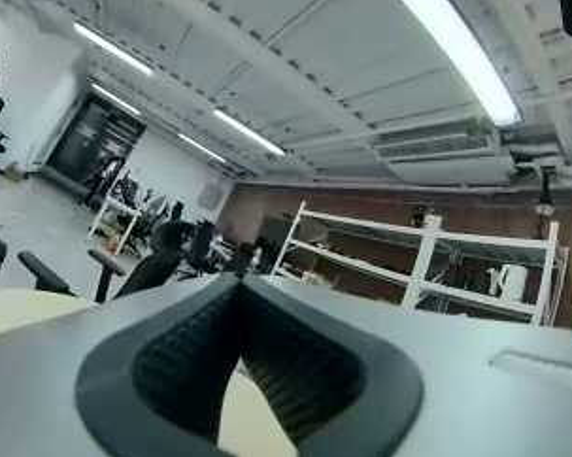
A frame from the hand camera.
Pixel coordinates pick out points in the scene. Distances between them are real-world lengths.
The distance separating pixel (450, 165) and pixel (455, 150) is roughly 0.27 m.
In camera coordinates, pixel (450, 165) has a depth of 2.62 m.
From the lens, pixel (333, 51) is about 2.08 m away.
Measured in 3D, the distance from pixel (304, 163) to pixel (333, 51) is 2.90 m.
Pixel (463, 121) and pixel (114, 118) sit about 5.11 m from each other.
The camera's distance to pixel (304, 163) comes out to 4.96 m.
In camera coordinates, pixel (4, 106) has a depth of 2.96 m.
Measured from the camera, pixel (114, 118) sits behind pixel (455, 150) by 1.80 m.
